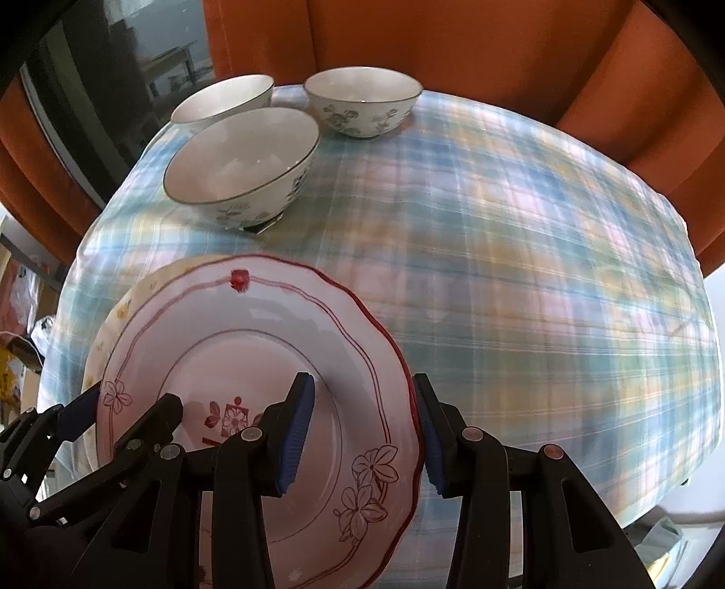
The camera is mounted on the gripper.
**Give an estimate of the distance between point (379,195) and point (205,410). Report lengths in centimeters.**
About 21.9 centimeters, straight-line.

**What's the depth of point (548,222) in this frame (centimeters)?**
Around 24.5 centimeters.

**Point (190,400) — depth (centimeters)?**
12.8 centimeters from the camera.

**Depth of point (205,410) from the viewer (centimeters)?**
Point (205,410) sits about 12.6 centimeters away.

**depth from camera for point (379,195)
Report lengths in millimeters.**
I'd say 240 millimeters.

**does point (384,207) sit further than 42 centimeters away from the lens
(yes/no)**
no

